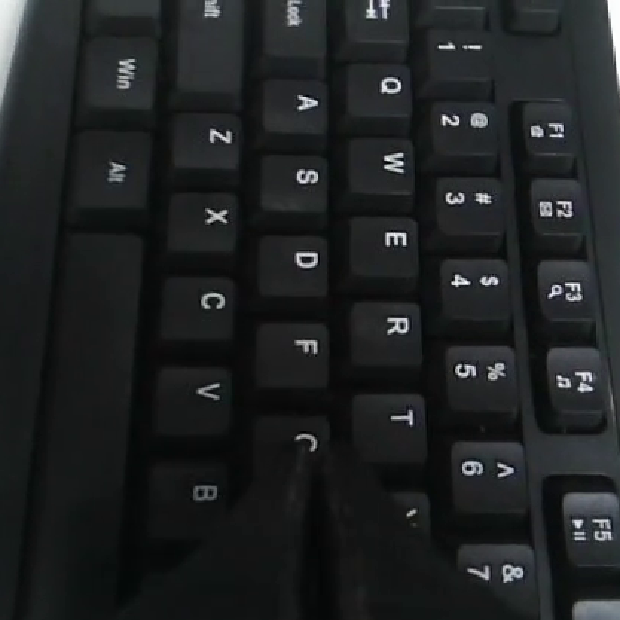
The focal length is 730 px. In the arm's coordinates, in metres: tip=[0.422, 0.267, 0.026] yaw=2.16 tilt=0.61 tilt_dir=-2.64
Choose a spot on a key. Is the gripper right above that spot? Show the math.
Key: at (109, 194)
Going straight down, the gripper lands at: (305, 529)
Gap right in the picture ≈ -0.042 m
Gap up in the picture ≈ 0.068 m
Picture right, in the arm's axes = (cos(yaw), sin(yaw)) = (cos(2.16), sin(2.16)) = (-0.556, 0.831)
Picture up, in the arm's axes = (-sin(yaw), cos(yaw)) = (-0.831, -0.556)
Move = gap right * picture right + gap up * picture up = -0.042 * (-0.556, 0.831) + 0.068 * (-0.831, -0.556) = (-0.033, -0.073) m
Target = tip + move = (0.422, 0.267) + (-0.033, -0.073) = (0.389, 0.194) m
Length of the move = sqrt((-0.033)^2 + (-0.073)^2) = 0.080 m
Lined up (within 0.02 m)? 0.080 >= 0.02, so no
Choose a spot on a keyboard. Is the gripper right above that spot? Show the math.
Keyboard: at (314, 223)
Going straight down, the gripper lands at: (305, 529)
Gap right in the picture ≈ 0.001 m
Gap up in the picture ≈ 0.063 m
Picture right, in the arm's axes = (cos(yaw), sin(yaw)) = (cos(2.16), sin(2.16)) = (-0.556, 0.831)
Picture up, in the arm's axes = (-sin(yaw), cos(yaw)) = (-0.831, -0.556)
Move = gap right * picture right + gap up * picture up = 0.001 * (-0.556, 0.831) + 0.063 * (-0.831, -0.556) = (-0.053, -0.034) m
Target = tip + move = (0.422, 0.267) + (-0.053, -0.034) = (0.369, 0.233) m
Length of the move = sqrt((-0.053)^2 + (-0.034)^2) = 0.063 m
Lined up (within 0.02 m)? 0.063 >= 0.02, so no
